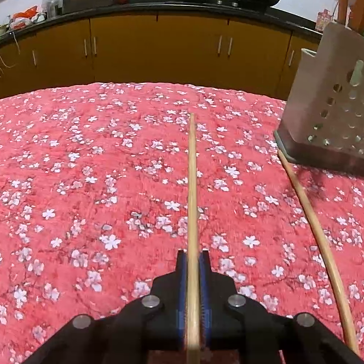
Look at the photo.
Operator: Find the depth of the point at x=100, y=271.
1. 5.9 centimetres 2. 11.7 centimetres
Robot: 2
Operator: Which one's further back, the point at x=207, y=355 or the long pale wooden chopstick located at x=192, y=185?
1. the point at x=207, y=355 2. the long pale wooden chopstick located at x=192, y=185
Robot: 2
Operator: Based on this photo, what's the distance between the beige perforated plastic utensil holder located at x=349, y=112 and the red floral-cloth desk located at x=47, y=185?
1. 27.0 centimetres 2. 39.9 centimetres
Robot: 1
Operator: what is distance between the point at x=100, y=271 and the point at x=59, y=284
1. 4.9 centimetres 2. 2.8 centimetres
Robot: 2
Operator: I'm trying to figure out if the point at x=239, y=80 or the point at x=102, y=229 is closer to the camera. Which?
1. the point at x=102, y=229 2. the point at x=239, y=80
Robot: 1
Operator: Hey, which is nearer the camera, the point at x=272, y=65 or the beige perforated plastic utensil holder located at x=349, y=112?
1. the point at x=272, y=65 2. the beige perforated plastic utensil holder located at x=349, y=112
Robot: 2
